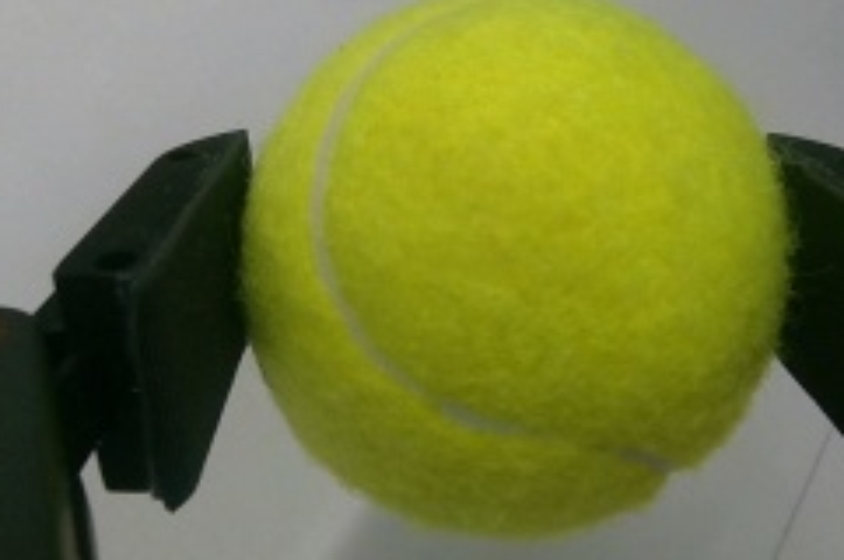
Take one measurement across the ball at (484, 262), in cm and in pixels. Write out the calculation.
Real span ≈ 6.8 cm
Endpoints: (243, 262), (786, 262)
Span in pixels = 786 - 243 = 543 px
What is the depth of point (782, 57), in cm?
25.5
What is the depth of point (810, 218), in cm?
9.7
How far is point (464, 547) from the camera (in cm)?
16.7
